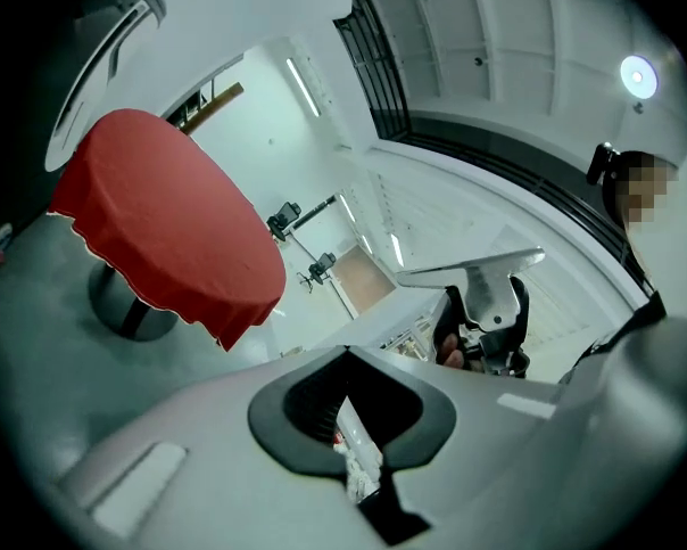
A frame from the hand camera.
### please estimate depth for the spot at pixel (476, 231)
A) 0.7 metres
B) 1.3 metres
B

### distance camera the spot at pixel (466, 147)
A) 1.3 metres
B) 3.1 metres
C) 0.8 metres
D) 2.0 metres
D

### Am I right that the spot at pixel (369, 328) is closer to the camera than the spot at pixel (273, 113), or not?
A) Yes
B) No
A

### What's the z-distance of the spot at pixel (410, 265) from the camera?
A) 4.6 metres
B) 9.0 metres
A

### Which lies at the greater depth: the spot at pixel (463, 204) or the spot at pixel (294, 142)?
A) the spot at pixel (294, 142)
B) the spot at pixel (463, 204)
A

